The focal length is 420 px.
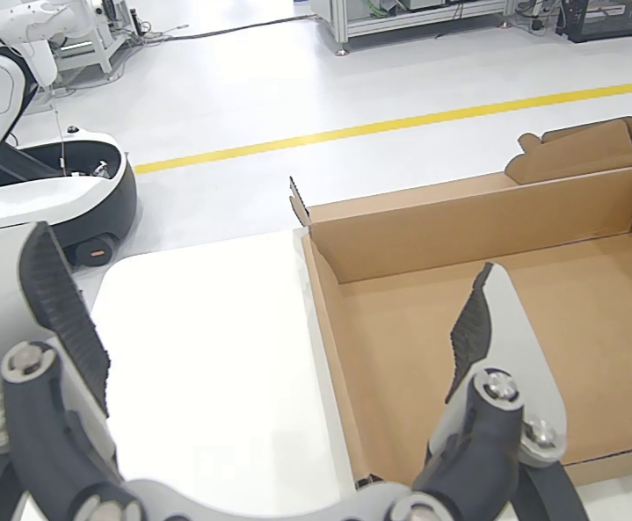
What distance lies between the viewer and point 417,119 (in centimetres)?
206.6

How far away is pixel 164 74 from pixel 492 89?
2171 mm

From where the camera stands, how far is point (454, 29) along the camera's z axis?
286.6 cm

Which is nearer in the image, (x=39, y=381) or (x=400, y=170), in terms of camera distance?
(x=39, y=381)

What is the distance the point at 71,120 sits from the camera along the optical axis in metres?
2.514

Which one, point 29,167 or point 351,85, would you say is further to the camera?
point 351,85

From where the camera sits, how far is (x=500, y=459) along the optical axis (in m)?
0.075

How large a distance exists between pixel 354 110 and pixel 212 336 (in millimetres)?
2019

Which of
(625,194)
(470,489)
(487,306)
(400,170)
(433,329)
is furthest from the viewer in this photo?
(400,170)

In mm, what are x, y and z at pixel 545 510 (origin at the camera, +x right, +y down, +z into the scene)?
(40, 43, 77)

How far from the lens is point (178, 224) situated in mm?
1656

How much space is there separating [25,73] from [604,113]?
2.318m

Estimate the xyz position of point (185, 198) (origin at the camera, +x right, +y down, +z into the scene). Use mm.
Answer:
(-568, -268, 1774)

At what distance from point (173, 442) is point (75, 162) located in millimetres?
1534

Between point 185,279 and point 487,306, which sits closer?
point 487,306

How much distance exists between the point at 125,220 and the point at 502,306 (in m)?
1.624

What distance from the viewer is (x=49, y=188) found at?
131.7 cm

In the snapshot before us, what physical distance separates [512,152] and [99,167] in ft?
5.433

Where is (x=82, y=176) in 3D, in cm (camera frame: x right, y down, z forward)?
(-82.6, -29.9, 138.5)

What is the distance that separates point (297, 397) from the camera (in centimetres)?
34.1

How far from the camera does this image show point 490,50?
257.9 cm

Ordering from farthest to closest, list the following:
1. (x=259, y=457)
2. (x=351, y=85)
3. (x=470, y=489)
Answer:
(x=351, y=85)
(x=259, y=457)
(x=470, y=489)

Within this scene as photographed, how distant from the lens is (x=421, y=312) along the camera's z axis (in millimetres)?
381
